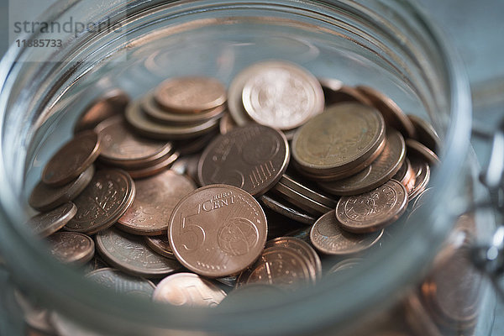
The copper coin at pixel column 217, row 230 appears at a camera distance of 17.3 cm.
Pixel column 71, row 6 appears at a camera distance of 18.3 cm.
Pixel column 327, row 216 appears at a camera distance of 17.6 cm.
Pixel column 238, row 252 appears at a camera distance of 16.9 cm.
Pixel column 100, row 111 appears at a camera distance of 21.2 cm.
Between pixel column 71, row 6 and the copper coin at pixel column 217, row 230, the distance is 6.1 cm.
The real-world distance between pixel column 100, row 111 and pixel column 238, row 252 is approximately 6.5 cm.
